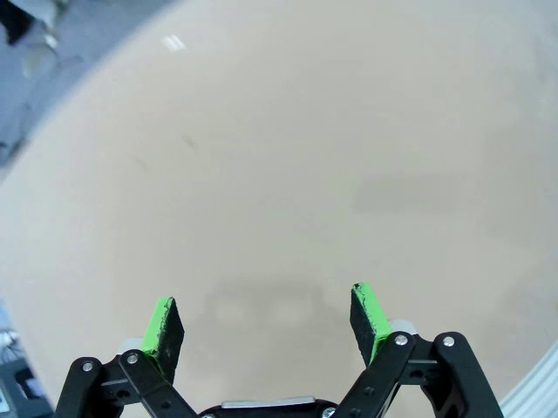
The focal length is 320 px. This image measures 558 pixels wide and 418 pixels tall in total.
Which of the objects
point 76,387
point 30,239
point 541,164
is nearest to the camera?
point 76,387

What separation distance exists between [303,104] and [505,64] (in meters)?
0.26

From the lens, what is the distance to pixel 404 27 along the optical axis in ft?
1.00

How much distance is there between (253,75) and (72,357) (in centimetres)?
39.2

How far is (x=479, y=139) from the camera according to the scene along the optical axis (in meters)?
0.27

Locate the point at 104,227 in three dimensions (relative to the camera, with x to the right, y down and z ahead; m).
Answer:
(-0.194, 0.016, 0.314)

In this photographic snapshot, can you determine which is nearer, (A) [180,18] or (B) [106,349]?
(B) [106,349]

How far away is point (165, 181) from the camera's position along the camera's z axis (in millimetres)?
312

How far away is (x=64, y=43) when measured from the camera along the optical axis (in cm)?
163.9

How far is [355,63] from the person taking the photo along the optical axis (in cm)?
30.4

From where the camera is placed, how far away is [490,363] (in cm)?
23.5

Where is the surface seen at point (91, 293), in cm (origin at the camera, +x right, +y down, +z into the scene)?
(-21.0, 8.9, 30.5)

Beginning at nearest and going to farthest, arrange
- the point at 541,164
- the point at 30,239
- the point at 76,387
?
the point at 76,387, the point at 541,164, the point at 30,239

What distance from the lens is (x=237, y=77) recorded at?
0.32 meters

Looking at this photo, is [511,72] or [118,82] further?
[118,82]

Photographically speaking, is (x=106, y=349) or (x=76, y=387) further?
(x=106, y=349)

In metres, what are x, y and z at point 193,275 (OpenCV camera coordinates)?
(-0.081, 0.060, 0.291)

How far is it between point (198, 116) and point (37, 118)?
78.32 inches

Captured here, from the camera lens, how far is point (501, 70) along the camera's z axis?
11.09 inches

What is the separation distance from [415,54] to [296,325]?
1.017ft

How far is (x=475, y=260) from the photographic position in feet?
0.84

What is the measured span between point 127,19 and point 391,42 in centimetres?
194.2

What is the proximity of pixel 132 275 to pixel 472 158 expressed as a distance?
367 mm
